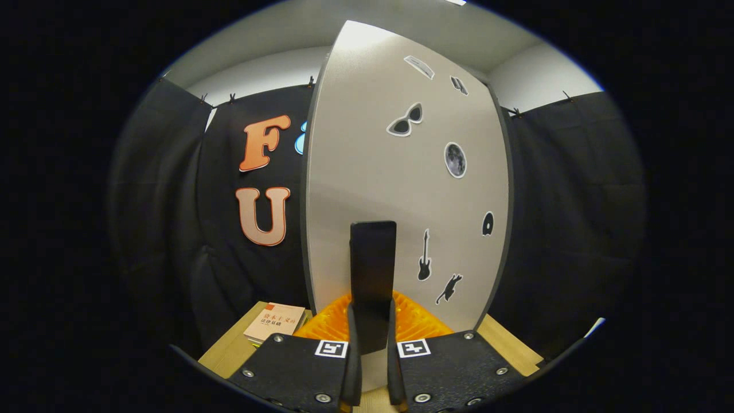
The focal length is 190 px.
Q1. quick check: the point at x=273, y=296 or the point at x=290, y=324 closer to cam?
A1. point at x=290, y=324

Q2. quick check: the point at x=516, y=184 or the point at x=278, y=172 closer to cam?
A2. point at x=278, y=172

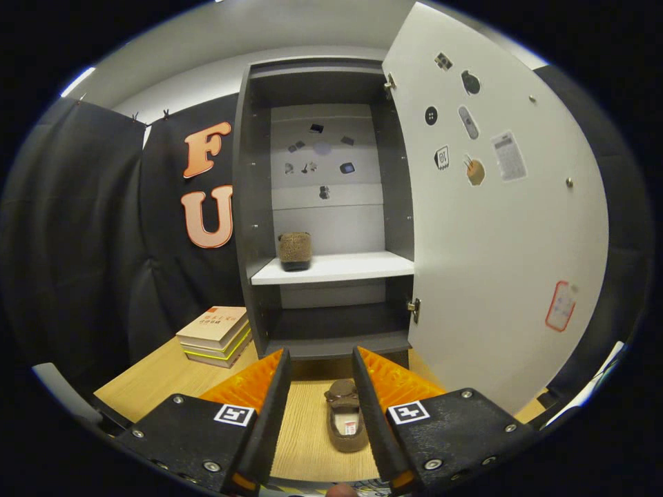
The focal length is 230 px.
Q3. quick check: the dark grey shoe cabinet at x=257, y=207 or the point at x=378, y=217 closer to cam?
A3. dark grey shoe cabinet at x=257, y=207

Q4. quick check: the point at x=306, y=304 or the point at x=183, y=308 closer to cam?
A4. point at x=306, y=304

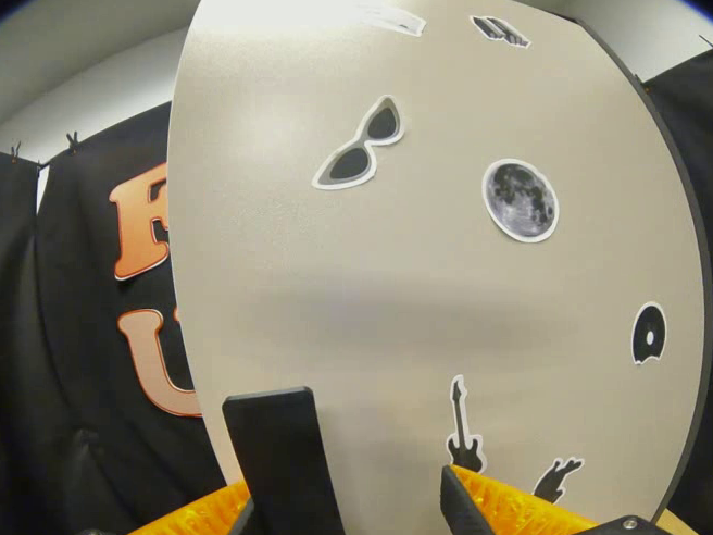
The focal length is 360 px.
Q5. quick check: the point at x=120, y=508 or the point at x=77, y=195 closer to cam?
A5. point at x=120, y=508

Q6. quick check: the point at x=72, y=174 or the point at x=190, y=445 closer to cam?
A6. point at x=190, y=445

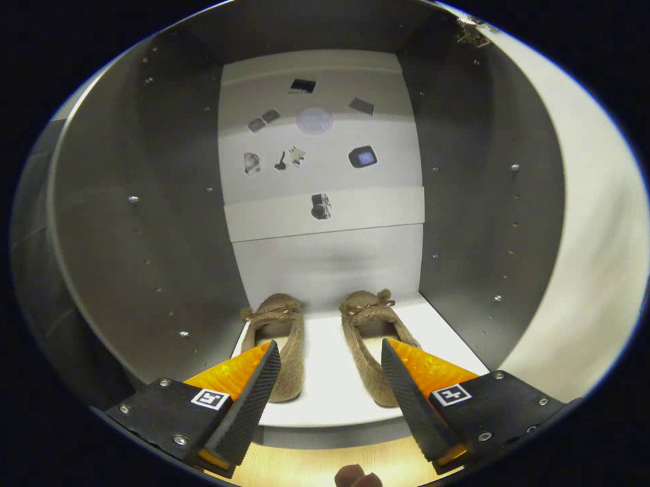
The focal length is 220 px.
Q7. quick check: the white back panel at x=321, y=136 or the point at x=355, y=384 closer to cam?
A7. point at x=355, y=384

Q8. quick check: the point at x=355, y=402 or the point at x=254, y=308 closer to cam?
A8. point at x=355, y=402

